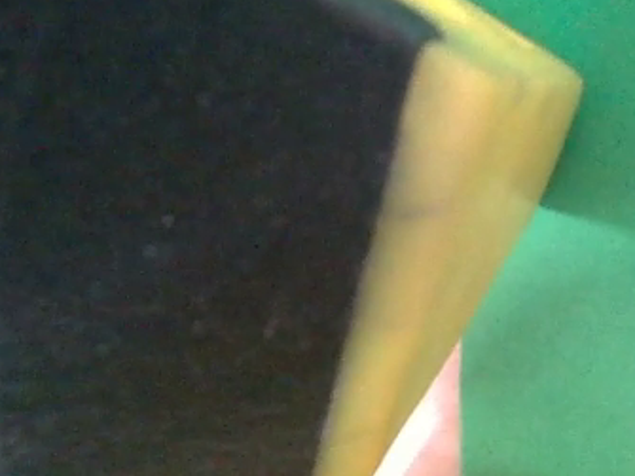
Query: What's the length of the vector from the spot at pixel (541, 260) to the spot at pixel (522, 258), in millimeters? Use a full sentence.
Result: As the crow flies, the spot at pixel (541, 260) to the spot at pixel (522, 258) is 2 millimeters.
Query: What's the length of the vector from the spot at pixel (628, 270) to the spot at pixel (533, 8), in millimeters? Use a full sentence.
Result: As the crow flies, the spot at pixel (628, 270) to the spot at pixel (533, 8) is 25 millimeters.
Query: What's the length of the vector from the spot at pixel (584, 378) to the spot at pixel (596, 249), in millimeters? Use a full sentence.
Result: As the crow flies, the spot at pixel (584, 378) to the spot at pixel (596, 249) is 13 millimeters.
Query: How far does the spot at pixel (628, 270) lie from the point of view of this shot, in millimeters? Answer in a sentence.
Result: The distance between the camera and the spot at pixel (628, 270) comes out to 67 millimeters.
